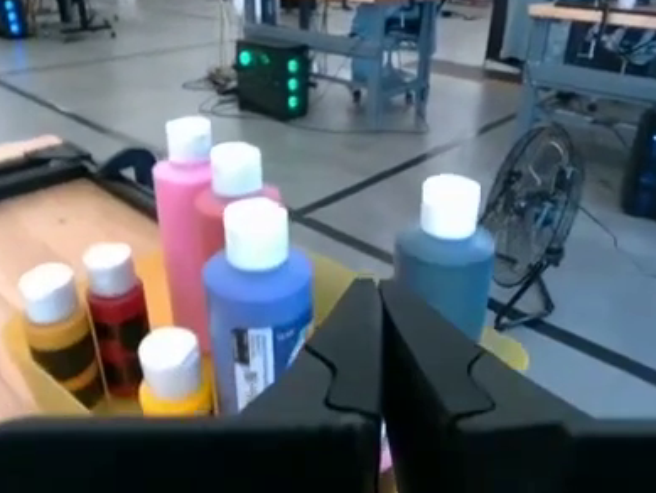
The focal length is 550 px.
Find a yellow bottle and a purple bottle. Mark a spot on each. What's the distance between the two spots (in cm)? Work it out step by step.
Yellow bottle: pixel (176, 385), depth ≈ 24.6 cm
Purple bottle: pixel (258, 272), depth ≈ 23.3 cm
Difference in the image plane ≈ 6.5 cm
Depth difference = 24.6 - 23.3 = 1.3 cm
Straight-line distance = √(difference in the image plane² + depth difference²) = √(6.5² + 1.3²) = 6.6 cm
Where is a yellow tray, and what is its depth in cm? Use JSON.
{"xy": [334, 276], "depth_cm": 38.2}
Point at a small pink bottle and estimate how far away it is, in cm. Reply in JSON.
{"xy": [184, 171], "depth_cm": 33.2}
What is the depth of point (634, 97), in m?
2.499
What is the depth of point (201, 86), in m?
4.391
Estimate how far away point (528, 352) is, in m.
1.654
